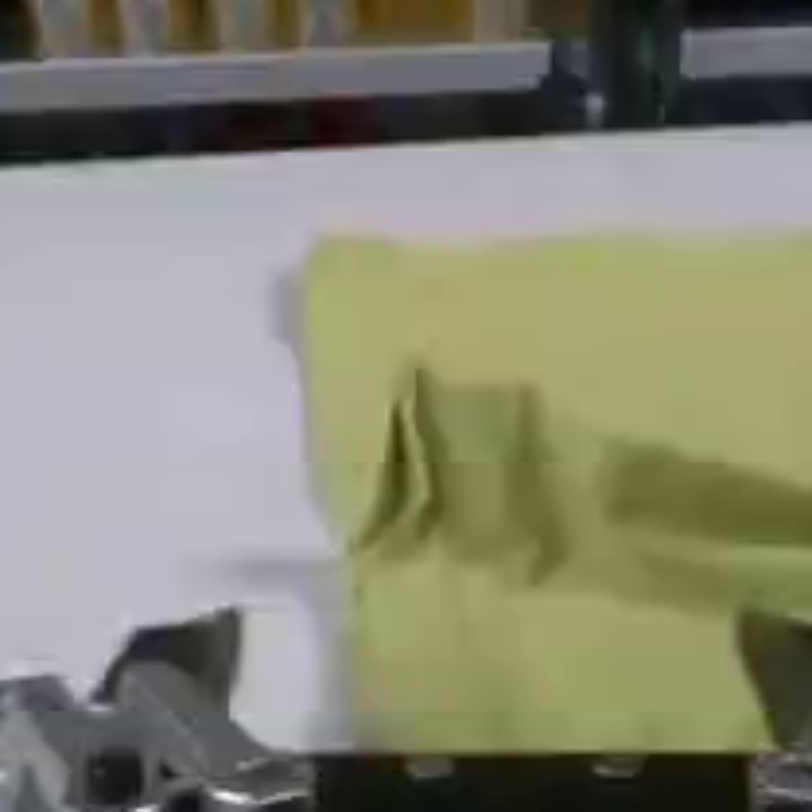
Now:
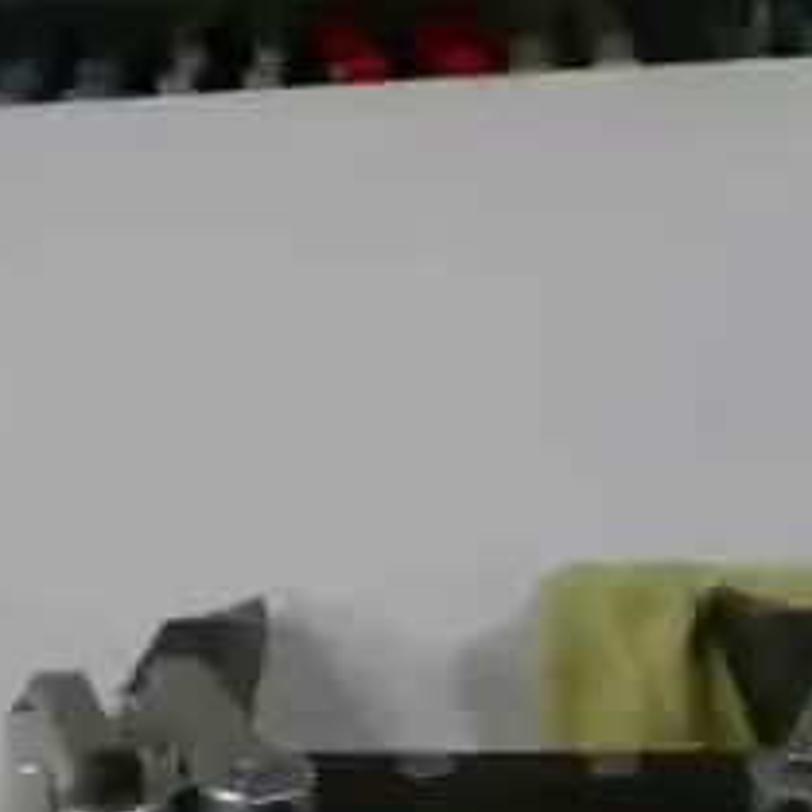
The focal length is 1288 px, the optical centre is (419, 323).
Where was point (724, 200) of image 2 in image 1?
[472, 224]
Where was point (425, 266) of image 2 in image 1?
[242, 264]
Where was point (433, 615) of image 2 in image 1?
[208, 445]
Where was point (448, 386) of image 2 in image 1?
[244, 330]
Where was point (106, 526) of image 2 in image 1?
out of view
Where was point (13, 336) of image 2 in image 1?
out of view
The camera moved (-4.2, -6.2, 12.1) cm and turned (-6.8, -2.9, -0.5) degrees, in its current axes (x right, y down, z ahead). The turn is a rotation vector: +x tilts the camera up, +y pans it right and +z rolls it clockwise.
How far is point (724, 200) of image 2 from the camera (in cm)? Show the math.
In image 1: (472, 224)
Lens distortion: small
Corrected for the turn = (472, 224) rotated by (6.8, 2.9, 0.5) degrees = (541, 68)
Shift in x = 541 - 724 = -183 px
Pixels from centre = 541 - 419 = 122 px
Depth = (focal length · move right - pixels from centre · move ahead) / shift = (1288 · (-4.2) - 122 · 12.1) / (-183) = (-5409.6 - 1476.2) / (-183) = -6885.8 / (-183) = 37.6 cm
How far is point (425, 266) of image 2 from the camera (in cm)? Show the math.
In image 1: (242, 264)
Lens distortion: small
Corrected for the turn = (242, 264) rotated by (6.8, 2.9, 0.5) degrees = (307, 109)
Shift in y = 109 - 266 = -157 px
Pixels from centre = 109 - 323 = -214 px
Depth = (focal length · move down - pixels from centre · move ahead) / shift = (1288 · (-6.2) - (-214) · 12.1) / (-157) = (-7985.6 - (-2589.4)) / (-157) = -5396.2 / (-157) = 34.4 cm
